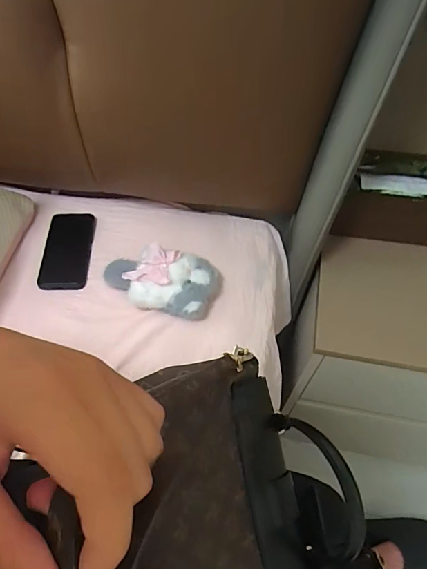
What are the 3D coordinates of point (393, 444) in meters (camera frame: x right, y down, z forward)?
(0.400, 0.365, 0.908)

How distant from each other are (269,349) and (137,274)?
0.232 metres

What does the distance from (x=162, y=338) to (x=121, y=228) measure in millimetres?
249

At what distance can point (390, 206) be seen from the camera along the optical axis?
77.3cm

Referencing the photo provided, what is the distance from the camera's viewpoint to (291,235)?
2.468 ft

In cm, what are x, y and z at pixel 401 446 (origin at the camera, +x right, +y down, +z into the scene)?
(41.7, 36.8, 90.6)

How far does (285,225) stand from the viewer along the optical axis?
0.801m

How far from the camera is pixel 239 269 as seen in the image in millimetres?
680

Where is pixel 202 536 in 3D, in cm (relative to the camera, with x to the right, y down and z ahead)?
(-0.8, 19.9, 28.8)

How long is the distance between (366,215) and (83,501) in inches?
30.06

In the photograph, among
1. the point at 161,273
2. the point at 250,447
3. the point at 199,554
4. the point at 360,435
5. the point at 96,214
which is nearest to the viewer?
the point at 199,554

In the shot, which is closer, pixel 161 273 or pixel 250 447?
pixel 250 447

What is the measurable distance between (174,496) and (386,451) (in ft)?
2.688

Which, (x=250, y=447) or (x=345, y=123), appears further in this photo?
(x=345, y=123)

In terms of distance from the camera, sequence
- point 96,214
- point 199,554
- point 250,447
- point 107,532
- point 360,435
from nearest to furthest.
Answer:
point 107,532 → point 199,554 → point 250,447 → point 96,214 → point 360,435

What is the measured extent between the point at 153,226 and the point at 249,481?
0.487m

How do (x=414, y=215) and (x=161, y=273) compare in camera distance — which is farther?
(x=414, y=215)

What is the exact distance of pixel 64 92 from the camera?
0.605 metres

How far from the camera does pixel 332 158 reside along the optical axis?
2.082ft

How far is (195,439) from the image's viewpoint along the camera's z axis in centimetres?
31.3

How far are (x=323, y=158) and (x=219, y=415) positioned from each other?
17.69 inches

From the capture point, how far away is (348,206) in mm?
782

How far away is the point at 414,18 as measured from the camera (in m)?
0.519
